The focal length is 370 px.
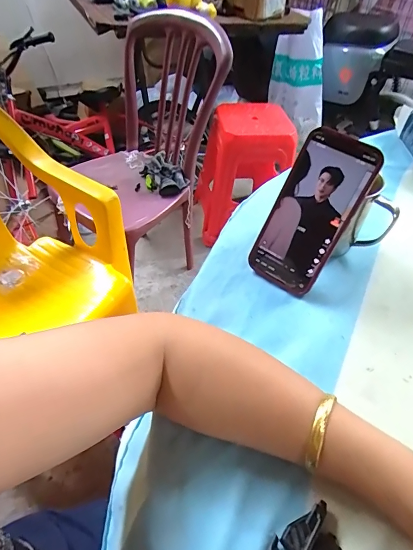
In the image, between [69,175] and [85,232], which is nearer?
[69,175]

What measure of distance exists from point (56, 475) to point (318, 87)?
205.8 centimetres

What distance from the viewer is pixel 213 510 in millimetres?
257

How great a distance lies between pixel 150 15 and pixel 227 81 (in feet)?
5.43

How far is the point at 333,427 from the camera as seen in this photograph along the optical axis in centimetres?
25.3

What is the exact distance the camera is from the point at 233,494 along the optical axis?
10.49 inches

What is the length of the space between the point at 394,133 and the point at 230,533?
0.69m

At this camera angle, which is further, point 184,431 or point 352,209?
point 352,209

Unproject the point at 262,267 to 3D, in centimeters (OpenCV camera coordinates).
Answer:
(6.3, -0.8, 41.2)

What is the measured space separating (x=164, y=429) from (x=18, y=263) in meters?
0.90

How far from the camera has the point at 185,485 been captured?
0.27m

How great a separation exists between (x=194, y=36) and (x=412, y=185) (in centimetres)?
86.9

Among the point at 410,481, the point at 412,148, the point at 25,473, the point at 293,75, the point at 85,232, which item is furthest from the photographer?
the point at 293,75

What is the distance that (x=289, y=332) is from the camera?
0.36m

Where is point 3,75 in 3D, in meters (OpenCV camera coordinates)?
(-0.876, -0.861, 1.595)

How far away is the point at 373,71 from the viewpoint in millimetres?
1994

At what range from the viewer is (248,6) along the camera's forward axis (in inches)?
57.71

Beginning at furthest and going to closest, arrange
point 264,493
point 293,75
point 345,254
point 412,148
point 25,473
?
point 293,75 > point 412,148 > point 345,254 > point 264,493 > point 25,473

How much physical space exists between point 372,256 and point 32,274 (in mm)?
890

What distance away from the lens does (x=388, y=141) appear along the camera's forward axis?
0.65 m

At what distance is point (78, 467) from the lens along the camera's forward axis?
1.01m

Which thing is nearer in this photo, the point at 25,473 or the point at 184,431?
the point at 25,473

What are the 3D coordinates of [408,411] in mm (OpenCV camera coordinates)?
(172, 117, 315)
